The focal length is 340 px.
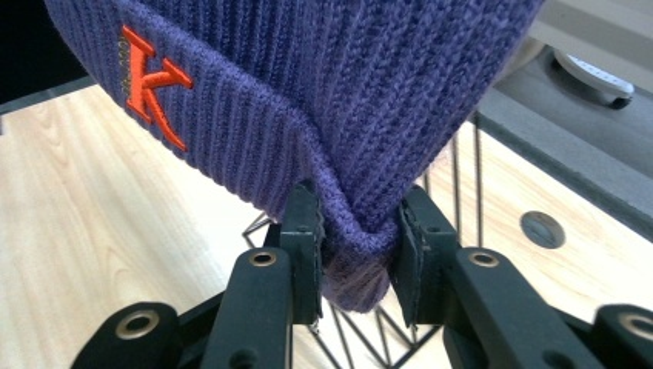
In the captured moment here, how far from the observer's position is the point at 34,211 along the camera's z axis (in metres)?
0.356

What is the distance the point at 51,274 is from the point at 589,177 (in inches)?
59.23

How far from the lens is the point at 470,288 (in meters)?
0.063

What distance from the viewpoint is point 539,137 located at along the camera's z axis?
1.317m

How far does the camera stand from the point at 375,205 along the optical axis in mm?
89

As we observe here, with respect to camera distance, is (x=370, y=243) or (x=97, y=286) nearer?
(x=370, y=243)

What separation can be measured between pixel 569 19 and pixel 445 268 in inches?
55.11

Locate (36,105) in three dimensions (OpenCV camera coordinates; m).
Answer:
(-0.397, -0.110, 0.455)

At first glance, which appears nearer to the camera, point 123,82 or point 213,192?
point 123,82

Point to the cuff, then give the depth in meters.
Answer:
(254, 129), 0.123 meters

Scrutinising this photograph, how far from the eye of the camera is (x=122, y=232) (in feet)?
1.138

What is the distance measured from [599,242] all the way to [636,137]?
4.541ft

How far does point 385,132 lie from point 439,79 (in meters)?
0.018

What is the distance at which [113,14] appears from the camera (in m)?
0.131

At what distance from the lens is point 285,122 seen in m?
0.108

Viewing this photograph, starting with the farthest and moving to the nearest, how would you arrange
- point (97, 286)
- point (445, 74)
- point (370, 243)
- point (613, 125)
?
point (613, 125), point (97, 286), point (370, 243), point (445, 74)

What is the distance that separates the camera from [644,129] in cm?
136.9

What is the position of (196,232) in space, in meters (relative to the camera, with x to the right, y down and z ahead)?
(-0.136, 0.050, 0.352)
